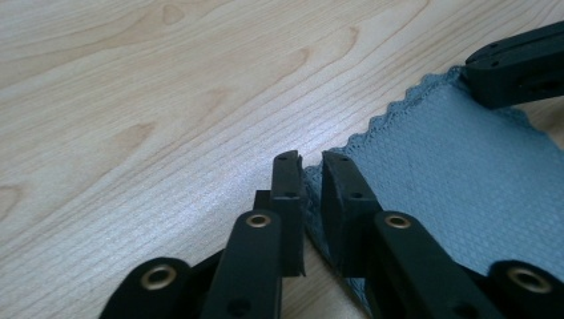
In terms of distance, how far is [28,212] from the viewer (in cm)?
10.3

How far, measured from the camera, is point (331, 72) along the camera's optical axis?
0.468ft

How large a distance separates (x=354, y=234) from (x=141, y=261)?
73mm

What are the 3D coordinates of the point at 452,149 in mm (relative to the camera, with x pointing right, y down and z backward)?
(66, -4, -111)

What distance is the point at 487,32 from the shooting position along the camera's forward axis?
0.166 metres

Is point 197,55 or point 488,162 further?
point 197,55

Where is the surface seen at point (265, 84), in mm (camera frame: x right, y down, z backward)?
(-8, -36, -136)

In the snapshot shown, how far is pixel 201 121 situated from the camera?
4.90 inches

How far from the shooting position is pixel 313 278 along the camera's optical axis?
3.95 inches

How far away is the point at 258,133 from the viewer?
0.407ft

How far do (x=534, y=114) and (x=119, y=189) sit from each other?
7.50 inches

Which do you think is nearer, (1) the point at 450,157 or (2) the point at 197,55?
(1) the point at 450,157

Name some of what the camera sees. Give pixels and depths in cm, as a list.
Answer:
- cloth (458, 165): 10.7 cm

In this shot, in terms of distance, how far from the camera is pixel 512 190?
0.104 meters

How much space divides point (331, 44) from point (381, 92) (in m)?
0.037

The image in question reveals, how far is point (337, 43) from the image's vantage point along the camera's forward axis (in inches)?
5.99

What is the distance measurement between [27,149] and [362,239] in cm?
12.9
